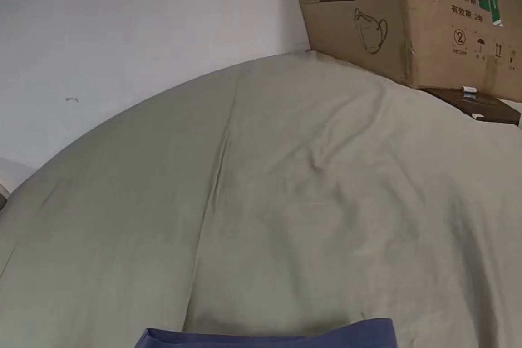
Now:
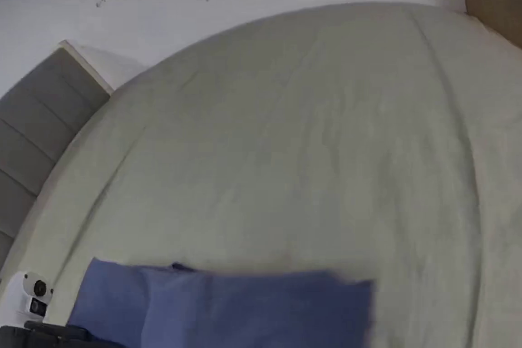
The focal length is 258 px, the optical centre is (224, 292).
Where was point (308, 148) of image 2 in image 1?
[93, 262]
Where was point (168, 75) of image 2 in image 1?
[43, 183]
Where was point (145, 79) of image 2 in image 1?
[30, 185]
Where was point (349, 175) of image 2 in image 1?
[110, 280]
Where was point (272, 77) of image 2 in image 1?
[96, 189]
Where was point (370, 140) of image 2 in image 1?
[132, 242]
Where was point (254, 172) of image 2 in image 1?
[62, 289]
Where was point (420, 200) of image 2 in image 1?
[150, 288]
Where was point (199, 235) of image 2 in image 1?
[32, 344]
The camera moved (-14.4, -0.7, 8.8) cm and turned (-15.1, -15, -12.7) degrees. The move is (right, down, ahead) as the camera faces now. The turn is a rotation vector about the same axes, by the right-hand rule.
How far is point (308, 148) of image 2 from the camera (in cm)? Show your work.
In image 1: (93, 262)
Lens distortion: too large to triangulate
Estimated depth ≈ 21.3 cm
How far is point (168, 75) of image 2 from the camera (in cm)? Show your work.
In image 1: (43, 183)
Lens distortion: too large to triangulate
Estimated depth ≈ 55.3 cm
